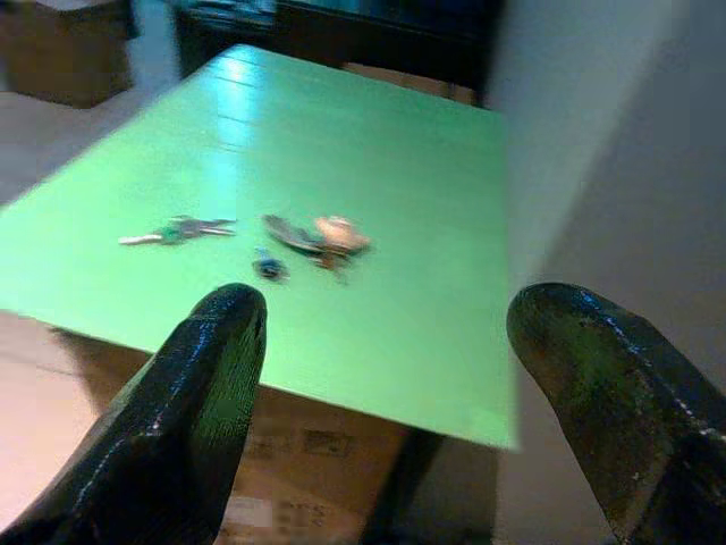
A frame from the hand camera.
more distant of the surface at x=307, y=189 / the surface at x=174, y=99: surface at x=174, y=99
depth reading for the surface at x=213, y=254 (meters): 0.378
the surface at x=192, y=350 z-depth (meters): 0.071
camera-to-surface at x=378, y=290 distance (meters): 0.378
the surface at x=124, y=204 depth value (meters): 0.409
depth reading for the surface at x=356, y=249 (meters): 0.406
